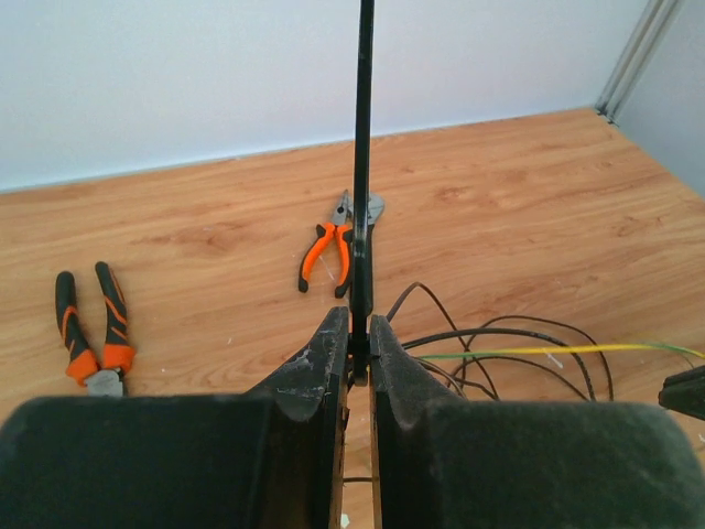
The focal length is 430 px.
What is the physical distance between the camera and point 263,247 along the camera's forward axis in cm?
50.4

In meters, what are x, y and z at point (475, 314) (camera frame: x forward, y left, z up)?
(0.461, -0.124, -0.049)

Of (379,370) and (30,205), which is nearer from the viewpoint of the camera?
(379,370)

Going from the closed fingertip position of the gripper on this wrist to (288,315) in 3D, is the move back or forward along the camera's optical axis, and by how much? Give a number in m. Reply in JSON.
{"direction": "forward", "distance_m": 0.296}

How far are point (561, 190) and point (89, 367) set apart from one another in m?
0.609

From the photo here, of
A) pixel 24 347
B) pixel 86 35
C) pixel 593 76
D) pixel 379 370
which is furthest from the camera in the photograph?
pixel 593 76

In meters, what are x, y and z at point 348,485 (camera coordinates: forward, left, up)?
(0.097, 0.002, -0.049)

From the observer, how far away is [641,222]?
577mm

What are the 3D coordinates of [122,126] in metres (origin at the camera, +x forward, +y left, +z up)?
(0.546, 0.303, 0.182)

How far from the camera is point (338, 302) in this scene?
45.9 cm

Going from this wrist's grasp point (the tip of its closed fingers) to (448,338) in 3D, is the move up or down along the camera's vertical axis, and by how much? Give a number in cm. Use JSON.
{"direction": "down", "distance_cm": 5.3}

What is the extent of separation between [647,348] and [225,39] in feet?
1.929

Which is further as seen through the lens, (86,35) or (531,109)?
(531,109)

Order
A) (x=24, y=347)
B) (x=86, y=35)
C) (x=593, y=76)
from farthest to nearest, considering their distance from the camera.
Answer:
(x=593, y=76), (x=86, y=35), (x=24, y=347)

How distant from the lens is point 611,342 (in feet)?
1.470

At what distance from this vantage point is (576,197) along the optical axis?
1.970 feet

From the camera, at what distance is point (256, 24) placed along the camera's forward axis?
50.9 centimetres

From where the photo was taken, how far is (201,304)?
448 millimetres

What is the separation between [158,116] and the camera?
55.1 centimetres

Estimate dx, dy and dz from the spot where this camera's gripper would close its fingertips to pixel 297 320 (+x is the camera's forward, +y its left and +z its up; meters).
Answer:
(0.293, 0.062, -0.034)

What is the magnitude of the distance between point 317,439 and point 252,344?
0.394 meters

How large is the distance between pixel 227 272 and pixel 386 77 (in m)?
0.364

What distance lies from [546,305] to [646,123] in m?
0.503

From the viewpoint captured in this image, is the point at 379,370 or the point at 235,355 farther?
the point at 235,355

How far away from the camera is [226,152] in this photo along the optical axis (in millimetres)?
622

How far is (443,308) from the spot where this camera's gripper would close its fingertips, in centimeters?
32.7

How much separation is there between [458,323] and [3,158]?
1.917 feet
